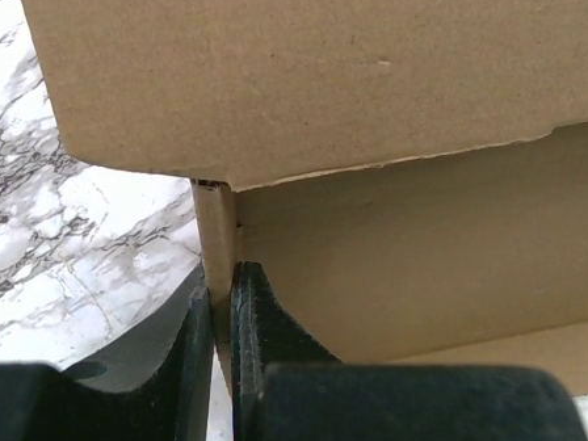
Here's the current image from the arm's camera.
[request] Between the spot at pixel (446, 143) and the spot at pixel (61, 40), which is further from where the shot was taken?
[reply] It would be the spot at pixel (446, 143).
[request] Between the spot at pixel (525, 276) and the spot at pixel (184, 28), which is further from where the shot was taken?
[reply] It would be the spot at pixel (525, 276).
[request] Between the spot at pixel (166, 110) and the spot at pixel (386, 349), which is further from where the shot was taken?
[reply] It would be the spot at pixel (386, 349).
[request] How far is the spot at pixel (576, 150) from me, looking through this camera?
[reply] Approximately 18.6 cm.
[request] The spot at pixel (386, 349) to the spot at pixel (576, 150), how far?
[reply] Roughly 9.8 cm.
